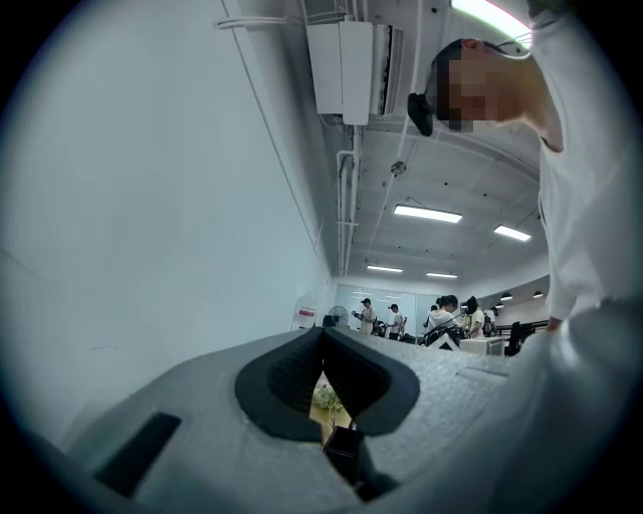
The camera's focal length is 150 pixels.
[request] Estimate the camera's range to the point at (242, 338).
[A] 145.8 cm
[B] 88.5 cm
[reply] [B] 88.5 cm
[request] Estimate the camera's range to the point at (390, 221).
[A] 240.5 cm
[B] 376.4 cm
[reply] [B] 376.4 cm
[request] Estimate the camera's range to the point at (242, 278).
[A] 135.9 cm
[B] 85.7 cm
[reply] [B] 85.7 cm
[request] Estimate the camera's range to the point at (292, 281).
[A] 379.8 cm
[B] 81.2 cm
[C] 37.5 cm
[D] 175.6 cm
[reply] [D] 175.6 cm
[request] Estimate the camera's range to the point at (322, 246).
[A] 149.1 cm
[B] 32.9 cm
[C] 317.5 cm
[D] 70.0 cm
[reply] [C] 317.5 cm
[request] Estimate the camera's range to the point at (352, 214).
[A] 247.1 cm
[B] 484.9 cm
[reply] [A] 247.1 cm
